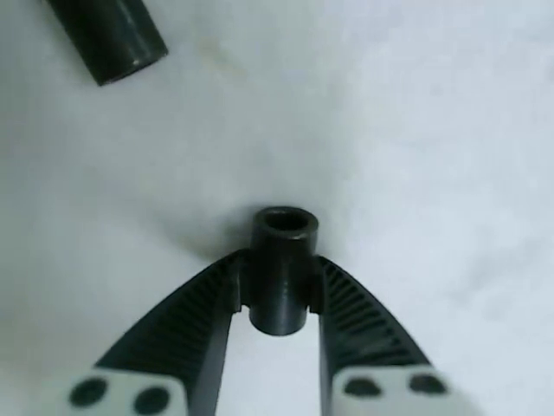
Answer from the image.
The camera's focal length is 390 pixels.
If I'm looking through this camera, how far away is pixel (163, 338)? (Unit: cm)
Around 9.4 cm.
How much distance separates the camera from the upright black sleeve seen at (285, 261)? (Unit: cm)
Around 12.1 cm.
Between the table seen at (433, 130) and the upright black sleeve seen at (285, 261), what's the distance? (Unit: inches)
Around 2.5 in.
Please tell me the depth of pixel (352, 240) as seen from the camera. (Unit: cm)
Around 14.7 cm.
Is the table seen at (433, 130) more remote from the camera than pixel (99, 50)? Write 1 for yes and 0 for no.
1
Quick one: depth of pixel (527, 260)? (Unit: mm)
Around 147 mm.
